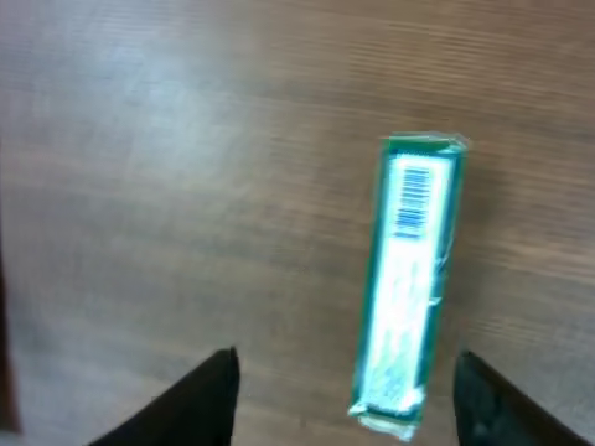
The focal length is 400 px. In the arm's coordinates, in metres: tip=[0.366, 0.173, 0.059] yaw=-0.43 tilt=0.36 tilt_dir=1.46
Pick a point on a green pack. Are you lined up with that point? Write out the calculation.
Green pack: pixel (405, 291)
Spot straight below the gripper: (366, 292)
Error right in the picture ≈ 0.014 m
Error up in the picture ≈ 0.012 m
Picture right, in the arm's axes = (cos(yaw), sin(yaw)) = (cos(-0.43), sin(-0.43)) = (0.909, -0.417)
Picture up, in the arm's axes = (-sin(yaw), cos(yaw)) = (0.417, 0.909)
Move = error right · picture right + error up · picture up = 0.014 · (0.909, -0.417) + 0.012 · (0.417, 0.909) = (0.018, 0.005) m
New position = tip + move = (0.366, 0.173) + (0.018, 0.005) = (0.384, 0.178) m
Length of the move = √(0.018² + 0.005²) = 0.019 m
Lined up (within 0.02 m)? 0.019 < 0.02, so yes
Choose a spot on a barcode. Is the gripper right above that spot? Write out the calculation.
Barcode: pixel (414, 202)
Spot straight below the gripper: (366, 292)
Error right in the picture ≈ 0.016 m
Error up in the picture ≈ 0.039 m
Picture right, in the arm's axes = (cos(yaw), sin(yaw)) = (cos(-0.43), sin(-0.43)) = (0.909, -0.417)
Picture up, in the arm's axes = (-sin(yaw), cos(yaw)) = (0.417, 0.909)
Move = error right · picture right + error up · picture up = 0.016 · (0.909, -0.417) + 0.039 · (0.417, 0.909) = (0.031, 0.029) m
New position = tip + move = (0.366, 0.173) + (0.031, 0.029) = (0.397, 0.202) m
Length of the move = √(0.031² + 0.029²) = 0.042 m
Lined up (within 0.02 m)? 0.042 ≥ 0.02, so no
